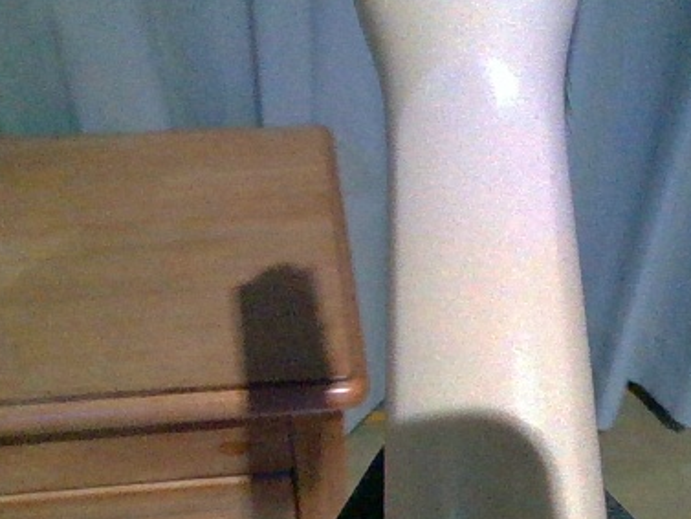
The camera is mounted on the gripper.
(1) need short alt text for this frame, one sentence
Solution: A pale, smooth column-like object in front of a wooden cabinet and a hanging curtain.
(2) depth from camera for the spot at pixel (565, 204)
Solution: That's 8.4 cm.
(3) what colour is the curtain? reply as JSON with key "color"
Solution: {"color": "blue"}
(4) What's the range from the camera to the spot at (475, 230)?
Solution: The depth is 7.9 cm.
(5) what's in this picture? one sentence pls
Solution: A close-up of a long off-white object with a brown wooden piece of furniture on the left, shadows falling on both, and a curtain behind them.
